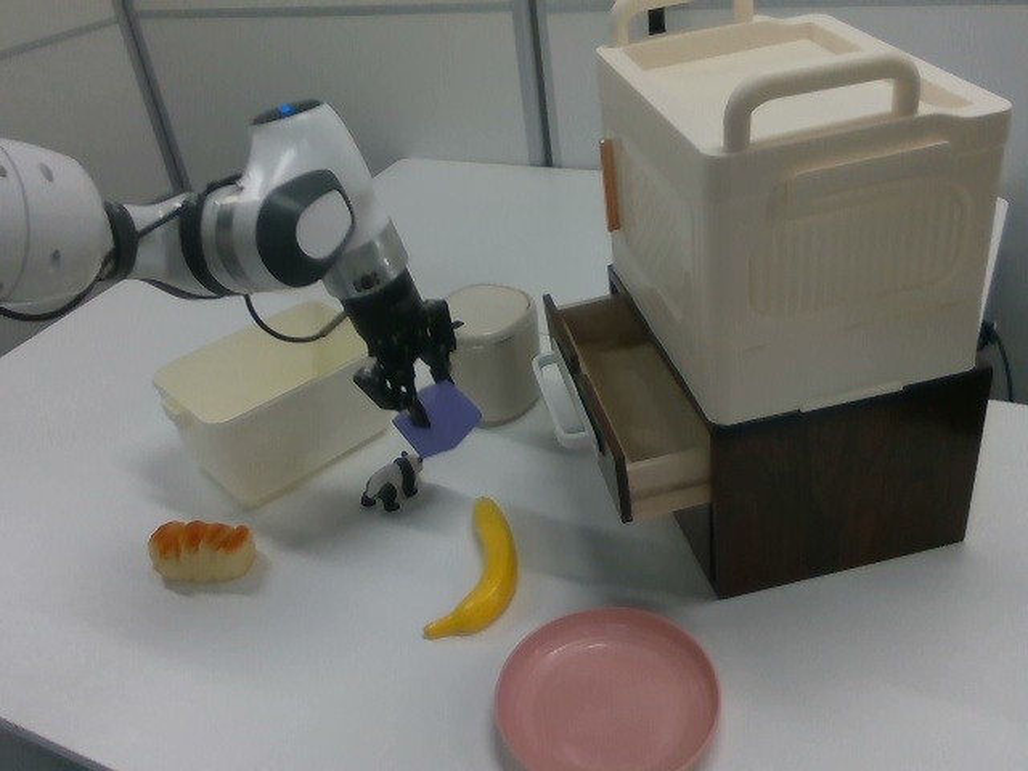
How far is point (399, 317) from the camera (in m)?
0.955
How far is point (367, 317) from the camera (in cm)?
94.9
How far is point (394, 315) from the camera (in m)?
0.951
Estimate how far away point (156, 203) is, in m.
0.869
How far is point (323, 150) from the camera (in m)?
0.850
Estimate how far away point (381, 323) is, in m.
0.953
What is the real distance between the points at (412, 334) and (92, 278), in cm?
39.2
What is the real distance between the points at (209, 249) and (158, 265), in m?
0.053
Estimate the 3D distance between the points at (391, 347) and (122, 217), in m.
0.286
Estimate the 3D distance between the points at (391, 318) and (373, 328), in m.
0.021
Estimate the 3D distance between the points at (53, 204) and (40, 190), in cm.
1.1
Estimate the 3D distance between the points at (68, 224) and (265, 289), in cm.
23.2
